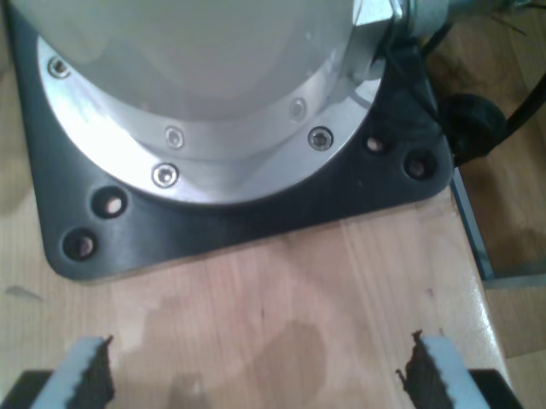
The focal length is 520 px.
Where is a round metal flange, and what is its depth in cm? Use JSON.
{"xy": [251, 161], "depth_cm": 17.8}
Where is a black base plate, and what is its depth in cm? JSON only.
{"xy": [156, 230], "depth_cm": 18.6}
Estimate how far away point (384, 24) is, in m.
0.15
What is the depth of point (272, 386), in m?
0.18
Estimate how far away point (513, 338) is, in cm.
95.2
